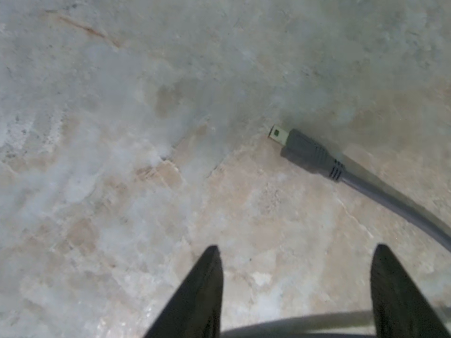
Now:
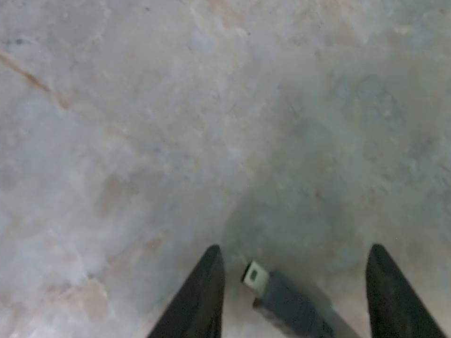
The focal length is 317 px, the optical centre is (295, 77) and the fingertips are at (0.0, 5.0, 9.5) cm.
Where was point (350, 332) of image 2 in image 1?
[358, 166]
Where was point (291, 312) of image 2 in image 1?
[308, 152]
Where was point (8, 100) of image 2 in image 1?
[78, 49]
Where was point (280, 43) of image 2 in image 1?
out of view
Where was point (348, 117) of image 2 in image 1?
[328, 9]
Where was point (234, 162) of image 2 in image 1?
[247, 61]
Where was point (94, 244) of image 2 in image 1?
[161, 137]
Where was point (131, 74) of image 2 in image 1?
[158, 12]
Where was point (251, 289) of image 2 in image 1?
[277, 142]
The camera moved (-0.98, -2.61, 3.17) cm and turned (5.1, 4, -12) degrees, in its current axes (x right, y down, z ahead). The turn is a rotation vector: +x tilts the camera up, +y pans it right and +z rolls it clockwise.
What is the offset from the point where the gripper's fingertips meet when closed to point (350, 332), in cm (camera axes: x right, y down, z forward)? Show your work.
Same point in image 1: (358, 166)
Lens distortion: small
Corrected for the turn = (358, 166) rotated by (-5.1, -4, 12) degrees = (314, 205)
Disparity in y = 205 - 332 = -127 px
Pixels from centre = 205 - 77 = 128 px
Depth = (focal length * move down - pixels from centre * move ahead) / disparity = (317 * (-2.61) - 128 * 3.17) / (-127) = (-827.37 - 405.76) / (-127) = -1233.13 / (-127) = 9.7 cm
Right of the camera: about 1.7 cm
Down from the camera: about 7.3 cm
Offset = (right, down, depth) - fingertips = (1.7, 7.3, 9.7) - (0.0, 5.0, 9.5) = (1.7, 2.3, 0.2) cm
Is that point where the fingertips would close? no
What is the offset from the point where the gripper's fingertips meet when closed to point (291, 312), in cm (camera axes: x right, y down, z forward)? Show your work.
Same point in image 1: (308, 152)
Lens distortion: small
Corrected for the turn = (308, 152) rotated by (-5.1, -4, 12) degrees = (267, 181)
Disparity in y = 181 - 312 = -131 px
Pixels from centre = 181 - 77 = 104 px
Depth = (focal length * move down - pixels from centre * move ahead) / disparity = (317 * (-2.61) - 104 * 3.17) / (-131) = (-827.37 - 329.68) / (-131) = -1157.05 / (-131) = 8.8 cm
Right of the camera: about -0.1 cm
Down from the camera: about 6.2 cm
Offset = (right, down, depth) - fingertips = (-0.1, 6.2, 8.8) - (0.0, 5.0, 9.5) = (-0.1, 1.2, -0.7) cm
Is that point where the fingertips would close? yes
